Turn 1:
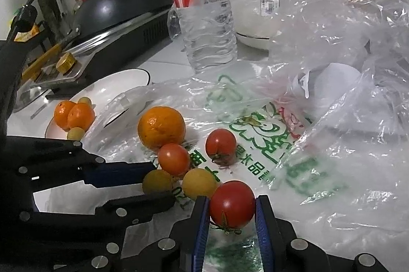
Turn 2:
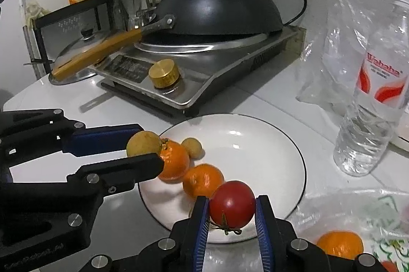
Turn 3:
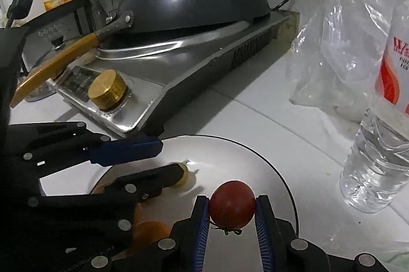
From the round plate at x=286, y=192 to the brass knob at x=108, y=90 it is 0.180 m.
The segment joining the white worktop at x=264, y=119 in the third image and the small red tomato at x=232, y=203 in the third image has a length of 0.184 m.
